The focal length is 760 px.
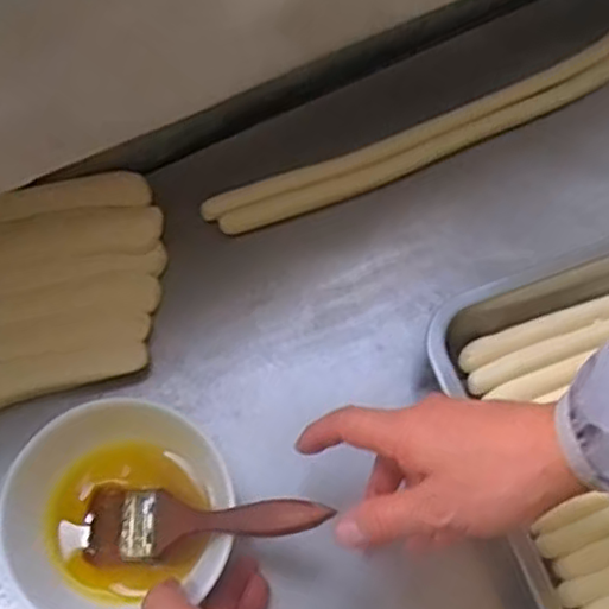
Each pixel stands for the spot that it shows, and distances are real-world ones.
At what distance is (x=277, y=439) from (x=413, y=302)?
0.147 meters

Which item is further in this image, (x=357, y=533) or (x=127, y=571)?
(x=127, y=571)

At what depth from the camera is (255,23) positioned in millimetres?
458

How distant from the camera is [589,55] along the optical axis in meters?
0.637

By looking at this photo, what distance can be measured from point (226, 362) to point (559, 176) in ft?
1.005

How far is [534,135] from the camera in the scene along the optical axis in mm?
627

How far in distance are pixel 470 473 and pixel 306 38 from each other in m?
0.278

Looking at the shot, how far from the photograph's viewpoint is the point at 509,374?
0.548m

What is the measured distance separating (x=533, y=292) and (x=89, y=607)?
0.376 m

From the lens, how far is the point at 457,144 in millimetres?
613

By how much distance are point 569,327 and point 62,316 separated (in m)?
0.367

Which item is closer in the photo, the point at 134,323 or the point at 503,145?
the point at 134,323

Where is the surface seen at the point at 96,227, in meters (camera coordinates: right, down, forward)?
(-0.152, -0.056, 0.559)

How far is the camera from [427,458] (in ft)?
1.283

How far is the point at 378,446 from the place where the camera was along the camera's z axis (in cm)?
42.0

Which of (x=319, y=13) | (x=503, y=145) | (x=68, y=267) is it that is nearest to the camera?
(x=319, y=13)

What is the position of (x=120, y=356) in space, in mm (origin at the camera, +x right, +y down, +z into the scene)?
(-134, 38, 553)

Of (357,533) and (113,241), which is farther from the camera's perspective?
(113,241)

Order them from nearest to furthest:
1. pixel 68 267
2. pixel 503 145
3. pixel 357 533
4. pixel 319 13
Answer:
pixel 357 533 < pixel 319 13 < pixel 68 267 < pixel 503 145

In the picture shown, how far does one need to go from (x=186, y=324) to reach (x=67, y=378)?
95 mm

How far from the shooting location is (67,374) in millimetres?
545

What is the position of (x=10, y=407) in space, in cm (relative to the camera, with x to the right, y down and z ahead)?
(-21.2, 7.4, 54.2)

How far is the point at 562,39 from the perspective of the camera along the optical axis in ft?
2.362
